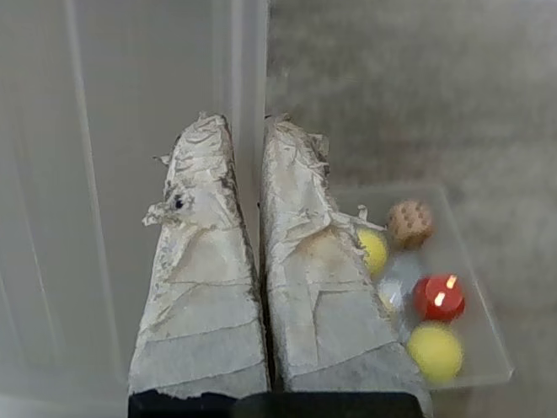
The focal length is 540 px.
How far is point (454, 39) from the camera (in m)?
1.01
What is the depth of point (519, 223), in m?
0.80
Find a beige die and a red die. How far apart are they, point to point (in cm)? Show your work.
Beige die: at (409, 222), depth ≈ 74.2 cm
Red die: at (438, 297), depth ≈ 68.6 cm
Offset in the image plane ≈ 9.0 cm
Depth offset = 74.2 - 68.6 = 5.6 cm
Total distance = √(offset in the image plane² + depth offset²) = √(9.0² + 5.6²) = 10.6 cm
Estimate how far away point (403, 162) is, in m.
0.86
